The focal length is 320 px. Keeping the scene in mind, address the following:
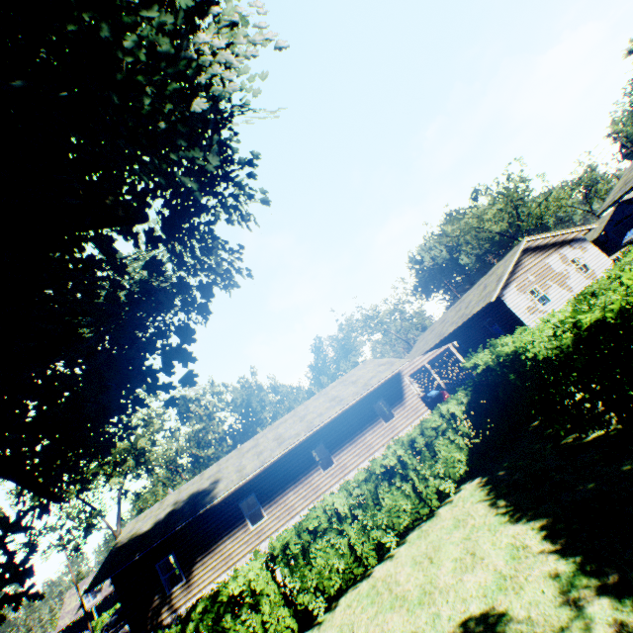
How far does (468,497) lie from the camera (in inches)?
371

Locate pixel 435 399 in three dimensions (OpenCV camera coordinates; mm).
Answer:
(9455, 6552, 25109)

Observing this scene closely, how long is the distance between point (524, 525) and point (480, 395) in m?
5.18

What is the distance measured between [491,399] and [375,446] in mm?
10739

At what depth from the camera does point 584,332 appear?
19.3ft

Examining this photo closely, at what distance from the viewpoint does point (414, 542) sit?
9141 mm

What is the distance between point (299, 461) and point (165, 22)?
20.1m

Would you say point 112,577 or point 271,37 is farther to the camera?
point 112,577

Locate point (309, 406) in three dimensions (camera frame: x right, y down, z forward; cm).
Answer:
(-57, 689, 2438)

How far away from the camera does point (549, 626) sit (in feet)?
14.7

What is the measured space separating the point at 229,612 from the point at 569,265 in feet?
95.6

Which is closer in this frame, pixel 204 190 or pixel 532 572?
pixel 532 572

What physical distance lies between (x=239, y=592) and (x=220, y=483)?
11.5m

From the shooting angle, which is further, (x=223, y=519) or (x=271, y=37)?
(x=223, y=519)

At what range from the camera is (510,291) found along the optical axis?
22766 mm

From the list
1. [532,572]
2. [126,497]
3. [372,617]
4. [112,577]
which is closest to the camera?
[532,572]

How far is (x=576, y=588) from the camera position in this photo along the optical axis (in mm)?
4723

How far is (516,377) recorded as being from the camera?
919cm

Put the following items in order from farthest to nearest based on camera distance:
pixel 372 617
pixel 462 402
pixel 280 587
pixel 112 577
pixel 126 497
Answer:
1. pixel 126 497
2. pixel 112 577
3. pixel 462 402
4. pixel 280 587
5. pixel 372 617

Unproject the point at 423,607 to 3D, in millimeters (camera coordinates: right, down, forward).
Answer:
(2201, 5975, 6492)

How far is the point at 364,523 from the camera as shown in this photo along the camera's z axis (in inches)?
380

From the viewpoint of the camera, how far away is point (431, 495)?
32.6 feet

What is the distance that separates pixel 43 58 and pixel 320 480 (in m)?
20.6
